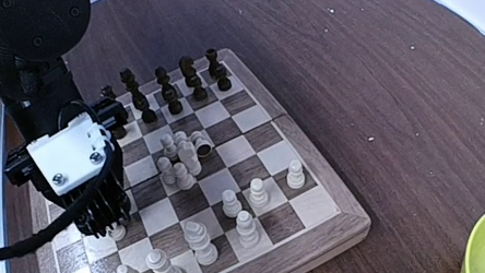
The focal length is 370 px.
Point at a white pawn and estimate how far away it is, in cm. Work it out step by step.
Pixel: (196, 232)
Edge pixels: (190, 222), (210, 263)
Size in pixels = sqrt((210 - 190)**2 + (263 - 222)**2) = 46 px
Real size ~ 3.8 cm
Depth = focal length * real size / size in pixels = 370 * 3.8 / 46 = 30.6 cm
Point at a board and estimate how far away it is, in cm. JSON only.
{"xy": [308, 225], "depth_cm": 29.3}
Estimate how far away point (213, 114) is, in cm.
38.8
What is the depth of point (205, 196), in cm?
33.3
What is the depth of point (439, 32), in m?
0.417
